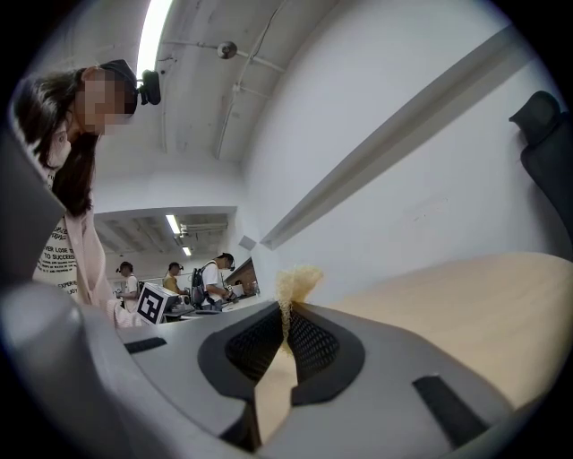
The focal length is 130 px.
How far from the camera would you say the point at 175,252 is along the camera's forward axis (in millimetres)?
4678

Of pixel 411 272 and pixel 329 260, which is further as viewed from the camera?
pixel 329 260

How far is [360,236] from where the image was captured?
755 millimetres

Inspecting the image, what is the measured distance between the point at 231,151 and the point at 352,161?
196.1cm

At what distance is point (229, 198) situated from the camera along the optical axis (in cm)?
179.8

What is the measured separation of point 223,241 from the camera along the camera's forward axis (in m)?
4.163

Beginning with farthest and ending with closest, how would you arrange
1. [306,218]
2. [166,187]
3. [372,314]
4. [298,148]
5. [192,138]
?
[192,138], [166,187], [306,218], [298,148], [372,314]

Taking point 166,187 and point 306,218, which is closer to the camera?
point 306,218

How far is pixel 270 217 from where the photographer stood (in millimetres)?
1358

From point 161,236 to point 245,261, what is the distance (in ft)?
13.677

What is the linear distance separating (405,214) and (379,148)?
37.8cm

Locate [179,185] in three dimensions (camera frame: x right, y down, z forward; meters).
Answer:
(-1.452, -0.627, 1.478)

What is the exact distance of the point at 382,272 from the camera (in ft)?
2.127

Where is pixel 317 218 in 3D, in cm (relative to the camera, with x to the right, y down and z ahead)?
(22.8, -10.5, 102.9)

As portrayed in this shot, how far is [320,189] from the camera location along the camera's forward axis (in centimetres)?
88.5

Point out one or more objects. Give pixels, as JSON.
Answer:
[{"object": "sponge", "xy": [295, 285]}]

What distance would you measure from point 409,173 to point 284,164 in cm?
91.1

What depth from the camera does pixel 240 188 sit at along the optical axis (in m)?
1.953
